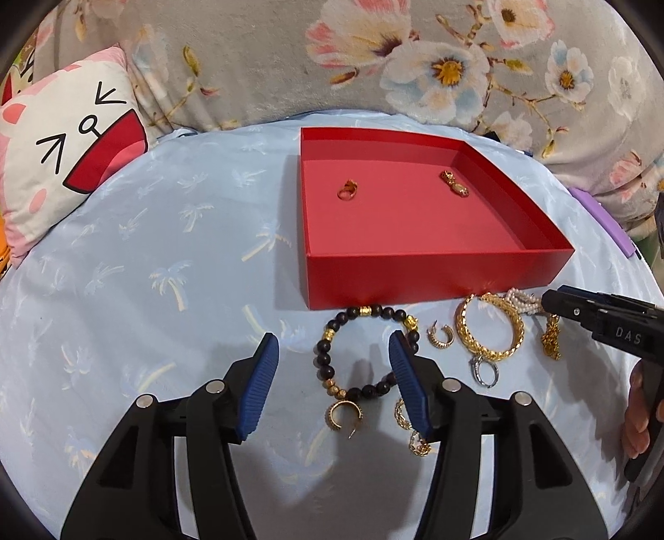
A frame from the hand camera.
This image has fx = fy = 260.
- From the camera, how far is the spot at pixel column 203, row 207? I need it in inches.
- 9.6 inches
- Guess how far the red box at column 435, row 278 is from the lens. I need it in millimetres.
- 154 millimetres
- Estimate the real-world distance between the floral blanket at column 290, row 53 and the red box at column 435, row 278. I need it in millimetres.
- 441 millimetres
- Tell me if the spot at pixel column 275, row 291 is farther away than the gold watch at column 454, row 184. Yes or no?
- no
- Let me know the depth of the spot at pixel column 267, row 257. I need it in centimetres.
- 19.6 centimetres
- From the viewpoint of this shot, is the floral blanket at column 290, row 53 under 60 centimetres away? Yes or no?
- yes
